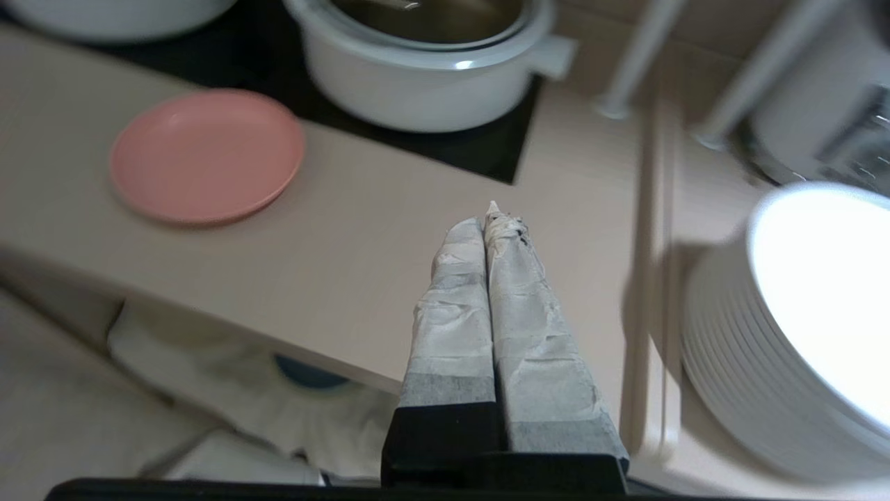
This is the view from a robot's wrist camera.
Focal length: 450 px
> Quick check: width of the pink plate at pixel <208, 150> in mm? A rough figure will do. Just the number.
191
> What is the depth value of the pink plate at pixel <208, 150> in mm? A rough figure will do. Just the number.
488
